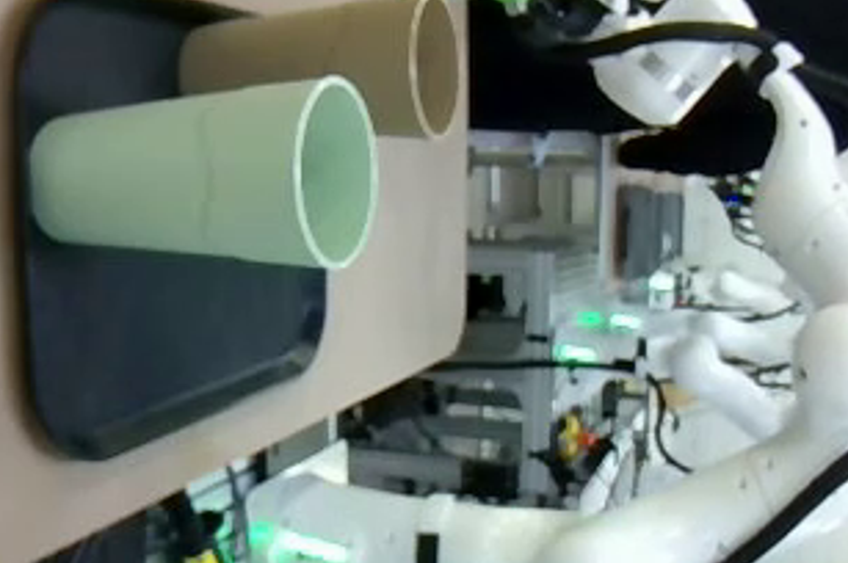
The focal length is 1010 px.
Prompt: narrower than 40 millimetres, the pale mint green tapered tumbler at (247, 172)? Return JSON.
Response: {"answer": false}

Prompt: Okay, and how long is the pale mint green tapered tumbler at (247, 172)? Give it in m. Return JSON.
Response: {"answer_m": 0.171}

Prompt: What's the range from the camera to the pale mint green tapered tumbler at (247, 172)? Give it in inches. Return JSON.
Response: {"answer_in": 16.4}

